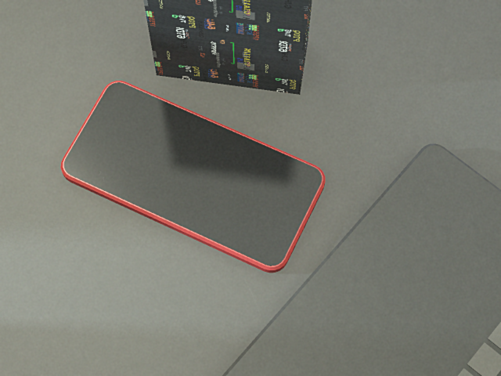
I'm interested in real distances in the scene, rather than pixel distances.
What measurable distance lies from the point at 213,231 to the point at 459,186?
0.147 metres

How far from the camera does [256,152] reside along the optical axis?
0.652 m

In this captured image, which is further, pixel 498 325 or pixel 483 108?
pixel 483 108

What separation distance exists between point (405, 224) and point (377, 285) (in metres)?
0.041

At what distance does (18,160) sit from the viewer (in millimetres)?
659

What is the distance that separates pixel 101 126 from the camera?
65.8 centimetres

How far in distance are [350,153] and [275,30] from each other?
98 mm

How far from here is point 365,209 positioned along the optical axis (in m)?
0.647

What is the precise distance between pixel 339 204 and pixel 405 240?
4.7 centimetres

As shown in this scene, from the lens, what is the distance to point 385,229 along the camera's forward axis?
630mm

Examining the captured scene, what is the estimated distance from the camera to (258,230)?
63.3 cm

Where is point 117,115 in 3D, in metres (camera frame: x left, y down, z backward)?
(0.080, -0.044, -0.660)

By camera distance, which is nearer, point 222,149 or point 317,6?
point 222,149

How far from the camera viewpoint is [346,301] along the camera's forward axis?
614mm

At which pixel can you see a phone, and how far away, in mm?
(194, 175), 646 mm

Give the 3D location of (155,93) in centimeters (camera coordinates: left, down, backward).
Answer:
(5.9, -5.8, -67.5)

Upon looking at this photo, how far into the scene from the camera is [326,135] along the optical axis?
26.17 inches

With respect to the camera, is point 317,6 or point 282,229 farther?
point 317,6
